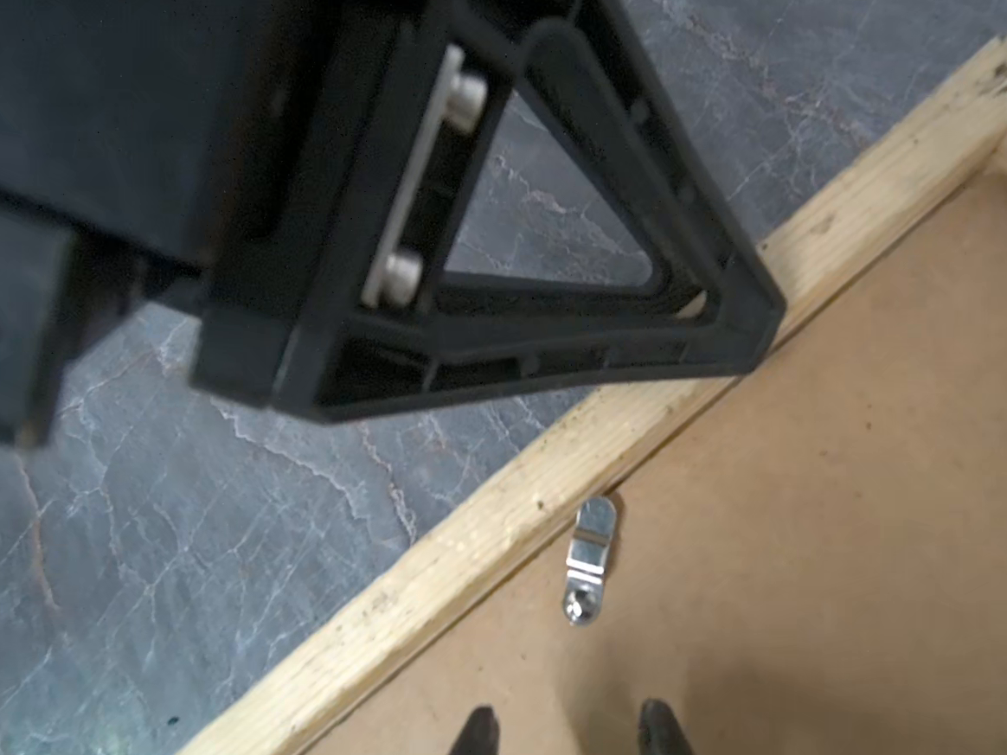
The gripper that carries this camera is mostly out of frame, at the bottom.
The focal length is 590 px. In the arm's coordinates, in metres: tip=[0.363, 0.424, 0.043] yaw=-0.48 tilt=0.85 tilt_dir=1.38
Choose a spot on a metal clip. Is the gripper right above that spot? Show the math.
Metal clip: at (596, 520)
Spot straight below the gripper: (596, 721)
Error right in the picture: about 0.003 m
Error up in the picture: about 0.036 m
Picture right, in the arm's axes = (cos(yaw), sin(yaw)) = (cos(-0.48), sin(-0.48)) = (0.887, -0.462)
Picture up, in the arm's axes = (-sin(yaw), cos(yaw)) = (0.462, 0.887)
Move = error right * picture right + error up * picture up = 0.003 * (0.887, -0.462) + 0.036 * (0.462, 0.887) = (0.019, 0.031) m
Target = tip + move = (0.363, 0.424) + (0.019, 0.031) = (0.382, 0.455) m
Distance to move = sqrt(0.019^2 + 0.031^2) = 0.036 m
Lined up (within 0.02 m)? 0.036 >= 0.02, so no
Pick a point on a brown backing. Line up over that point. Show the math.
Brown backing: at (994, 591)
Spot straight below the gripper: (596, 721)
Error right in the picture: about 0.071 m
Error up in the picture: about 0.021 m
Picture right, in the arm's axes = (cos(yaw), sin(yaw)) = (cos(-0.48), sin(-0.48)) = (0.887, -0.462)
Picture up, in the arm's axes = (-sin(yaw), cos(yaw)) = (0.462, 0.887)
Move = error right * picture right + error up * picture up = 0.071 * (0.887, -0.462) + 0.021 * (0.462, 0.887) = (0.073, -0.014) m
Target = tip + move = (0.363, 0.424) + (0.073, -0.014) = (0.436, 0.410) m
Distance to move = sqrt(0.073^2 + (-0.014)^2) = 0.074 m
Lined up to begin with (within 0.02 m)? 0.074 >= 0.02, so no
